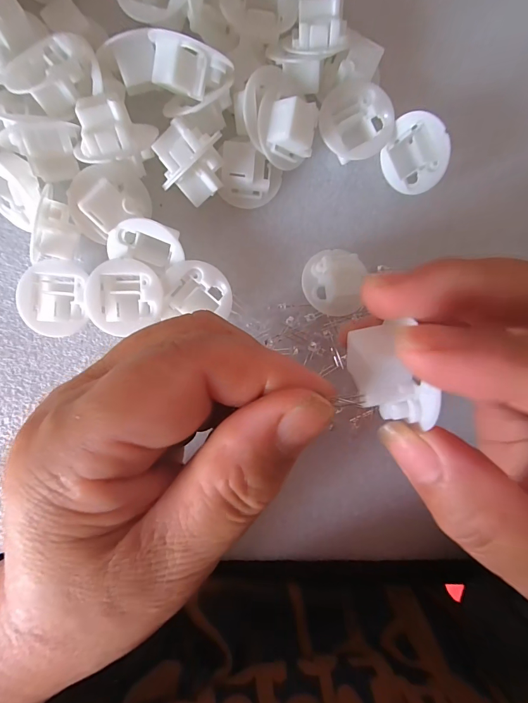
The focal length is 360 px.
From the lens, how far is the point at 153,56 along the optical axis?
141 mm

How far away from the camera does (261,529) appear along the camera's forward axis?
0.181 m

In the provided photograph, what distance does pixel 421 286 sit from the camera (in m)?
0.090

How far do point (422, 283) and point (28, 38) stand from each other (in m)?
0.178

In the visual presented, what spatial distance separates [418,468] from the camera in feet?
0.324

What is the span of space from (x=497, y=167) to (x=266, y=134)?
0.121 metres

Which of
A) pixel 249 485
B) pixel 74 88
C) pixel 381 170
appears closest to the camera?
pixel 249 485

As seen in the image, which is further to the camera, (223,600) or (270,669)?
(223,600)

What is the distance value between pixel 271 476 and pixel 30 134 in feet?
0.512

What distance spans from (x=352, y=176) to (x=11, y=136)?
0.147 m

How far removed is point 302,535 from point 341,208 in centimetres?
16.8

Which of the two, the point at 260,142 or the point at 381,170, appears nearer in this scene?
the point at 260,142

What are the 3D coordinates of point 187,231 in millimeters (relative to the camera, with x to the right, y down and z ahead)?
(-37, -58, 173)

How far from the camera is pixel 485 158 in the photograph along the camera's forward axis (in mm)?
182

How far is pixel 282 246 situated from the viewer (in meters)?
0.177

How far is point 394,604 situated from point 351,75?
26.8 centimetres

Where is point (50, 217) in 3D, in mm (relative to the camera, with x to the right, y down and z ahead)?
(-86, -54, 144)

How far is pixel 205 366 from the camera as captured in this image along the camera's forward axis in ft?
0.274

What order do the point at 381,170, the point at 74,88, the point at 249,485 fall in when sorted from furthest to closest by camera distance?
the point at 381,170, the point at 74,88, the point at 249,485

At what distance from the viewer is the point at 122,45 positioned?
0.139m

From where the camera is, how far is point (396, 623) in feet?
0.622

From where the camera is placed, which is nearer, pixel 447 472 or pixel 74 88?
pixel 447 472

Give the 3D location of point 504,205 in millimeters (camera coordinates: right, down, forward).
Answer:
(123, -75, 183)
